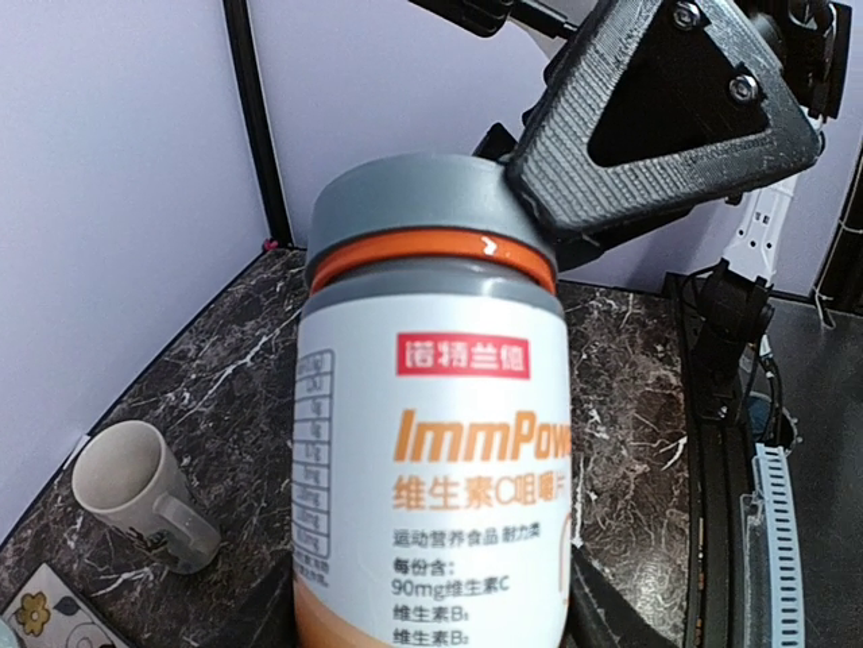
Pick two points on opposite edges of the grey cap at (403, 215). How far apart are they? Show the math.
Real size ~ 3.8 cm
Edge pixels: (312, 221), (521, 208)
Size in pixels = sqrt((521 - 312)**2 + (221 - 208)**2) = 209 px
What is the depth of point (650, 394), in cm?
49.6
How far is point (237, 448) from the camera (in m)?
0.48
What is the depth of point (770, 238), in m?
0.38
